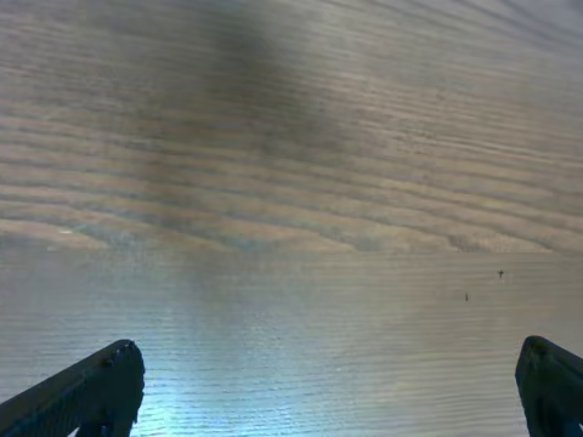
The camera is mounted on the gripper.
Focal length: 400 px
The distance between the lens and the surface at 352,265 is 28.4cm.
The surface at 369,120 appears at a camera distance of 30.0cm.
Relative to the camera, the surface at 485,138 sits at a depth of 32.4cm.
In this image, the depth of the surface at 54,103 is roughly 25.3cm.
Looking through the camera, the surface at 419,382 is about 28.4cm away.
